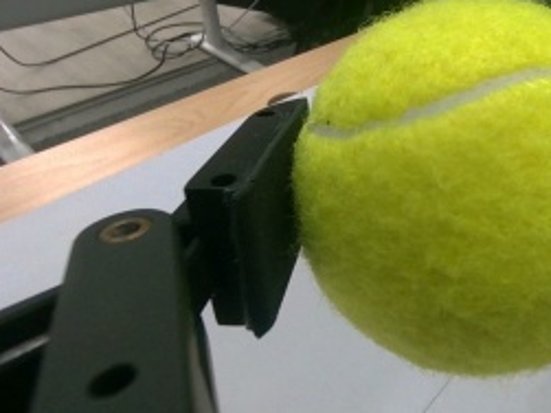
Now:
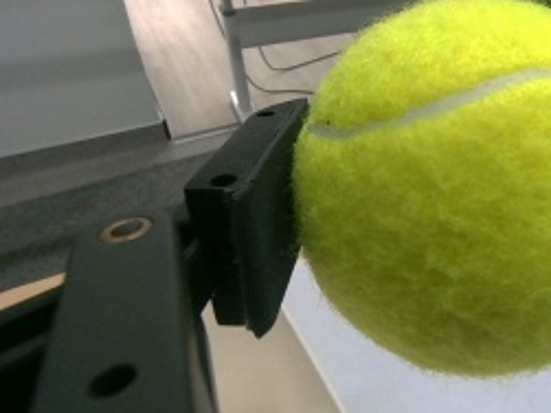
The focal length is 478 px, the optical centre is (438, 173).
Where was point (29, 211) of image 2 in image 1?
out of view
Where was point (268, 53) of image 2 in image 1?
[9, 45]
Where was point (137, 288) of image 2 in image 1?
on the gripper
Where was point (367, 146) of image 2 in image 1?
moved
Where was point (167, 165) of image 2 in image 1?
out of view
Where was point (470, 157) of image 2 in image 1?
moved
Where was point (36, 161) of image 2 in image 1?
out of view
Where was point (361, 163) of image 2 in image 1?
moved
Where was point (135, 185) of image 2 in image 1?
out of view
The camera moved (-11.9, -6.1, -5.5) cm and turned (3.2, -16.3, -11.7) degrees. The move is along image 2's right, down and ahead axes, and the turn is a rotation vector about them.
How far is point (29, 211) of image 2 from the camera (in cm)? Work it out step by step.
Match in image 1: out of view, so can't triangulate
Depth ≈ 135.6 cm
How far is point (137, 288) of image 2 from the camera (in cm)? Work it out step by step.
Match in image 1: it moves with the camera, so can't triangulate
Depth ≈ 6.2 cm
